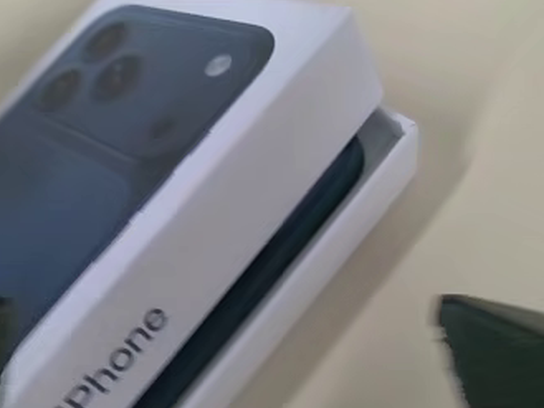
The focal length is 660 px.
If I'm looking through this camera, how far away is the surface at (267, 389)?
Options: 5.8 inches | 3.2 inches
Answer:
5.8 inches
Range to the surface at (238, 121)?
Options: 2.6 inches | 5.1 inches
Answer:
5.1 inches
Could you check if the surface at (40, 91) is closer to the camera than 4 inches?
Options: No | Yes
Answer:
No
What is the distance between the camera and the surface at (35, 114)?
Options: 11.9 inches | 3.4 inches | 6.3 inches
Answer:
6.3 inches
